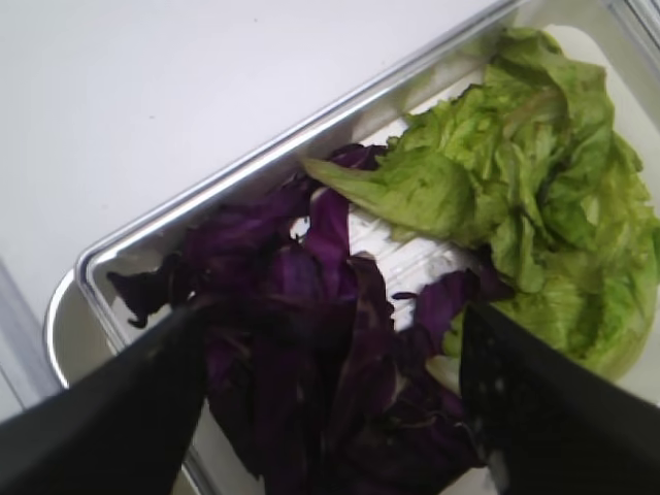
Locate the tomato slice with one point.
I can't tell, because I don't see any tomato slice.
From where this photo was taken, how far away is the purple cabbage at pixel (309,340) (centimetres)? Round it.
16 cm
